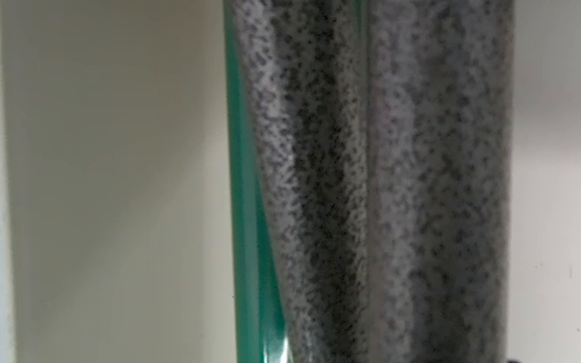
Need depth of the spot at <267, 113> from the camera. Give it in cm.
8 cm
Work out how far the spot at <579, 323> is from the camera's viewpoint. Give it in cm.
15 cm
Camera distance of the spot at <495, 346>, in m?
0.06 m
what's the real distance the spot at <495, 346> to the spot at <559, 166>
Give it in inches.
4 in
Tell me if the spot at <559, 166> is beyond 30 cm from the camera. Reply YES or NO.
NO
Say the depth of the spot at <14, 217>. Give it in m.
0.12 m
